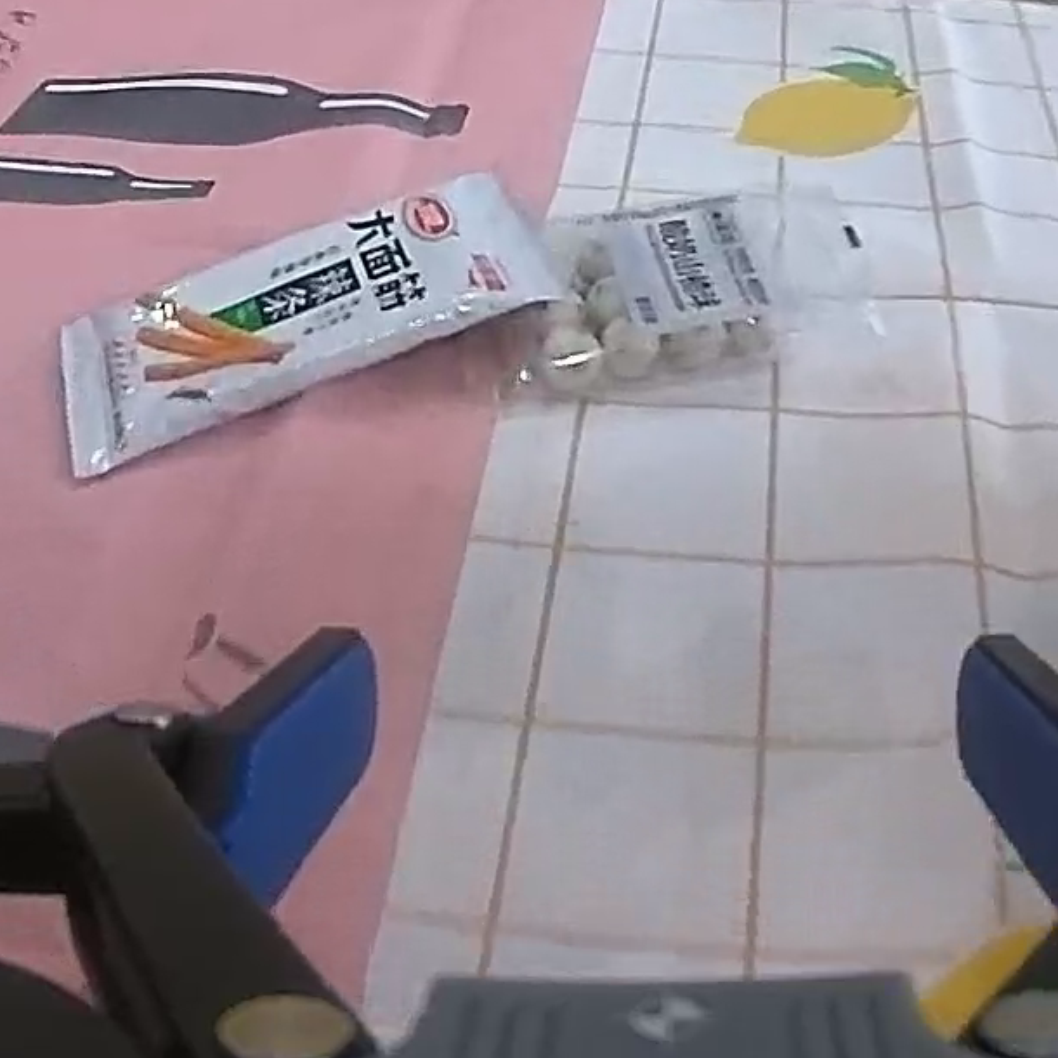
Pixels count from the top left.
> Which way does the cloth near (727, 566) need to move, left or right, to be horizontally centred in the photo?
Left
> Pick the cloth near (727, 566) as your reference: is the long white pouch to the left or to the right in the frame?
Left
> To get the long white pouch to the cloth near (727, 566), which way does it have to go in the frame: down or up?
Down
